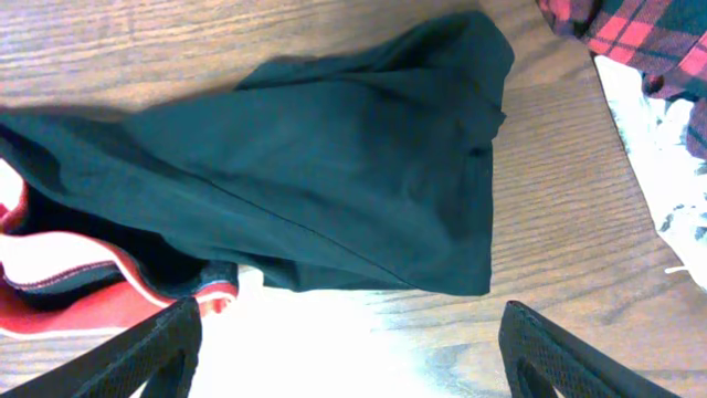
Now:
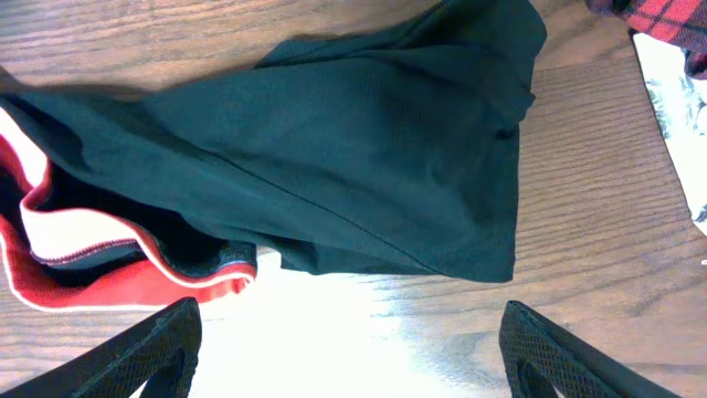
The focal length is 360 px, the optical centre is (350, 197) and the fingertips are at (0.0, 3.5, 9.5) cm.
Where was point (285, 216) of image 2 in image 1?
[267, 235]
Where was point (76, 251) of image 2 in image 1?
[53, 275]
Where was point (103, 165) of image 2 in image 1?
[81, 187]
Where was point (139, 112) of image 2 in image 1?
[119, 133]
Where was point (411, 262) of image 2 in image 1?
[391, 278]
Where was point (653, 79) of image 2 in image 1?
[614, 98]
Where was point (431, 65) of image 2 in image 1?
[406, 88]
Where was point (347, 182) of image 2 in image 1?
[327, 202]
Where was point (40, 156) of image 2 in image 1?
[16, 179]
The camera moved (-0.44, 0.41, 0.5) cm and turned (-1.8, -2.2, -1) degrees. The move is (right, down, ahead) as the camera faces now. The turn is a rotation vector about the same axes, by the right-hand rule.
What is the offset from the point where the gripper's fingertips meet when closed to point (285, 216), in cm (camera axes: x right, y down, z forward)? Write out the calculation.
Match in image 1: (267, 235)
Lens distortion: small
Without the rotation = (267, 235) rotated by (1.8, 2.2, 1) degrees = (281, 222)
Disparity in y = 222 - 216 = 6 px, too small to triangulate
Depth ~ 23.7 cm
Right of the camera = (x - centre x) * depth / focal length = (285 - 350) * 23.7 / 360 = -4.3 cm
Down from the camera = (y - centre y) * depth / focal length = (216 - 197) * 23.7 / 360 = 1.3 cm
Offset = (right, down, depth) - fingertips = (-4.3, 1.3, 23.7) - (0.0, 3.5, 9.5) = (-4.3, -2.2, 14.2) cm
Between the fingers? no
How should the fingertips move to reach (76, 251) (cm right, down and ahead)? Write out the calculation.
Match in image 1: (53, 275)
Lens distortion: small
Without the rotation = (53, 275) rotated by (1.8, 2.2, 1) degrees = (76, 256)
Disparity in y = 256 - 251 = 5 px, too small to triangulate
Depth ~ 23.6 cm
Right of the camera ~ -18.2 cm
Down from the camera ~ 3.6 cm
Offset = (right, down, depth) - fingertips = (-18.2, 3.6, 23.6) - (0.0, 3.5, 9.5) = (-18.2, 0.1, 14.1) cm
Between the fingers? no
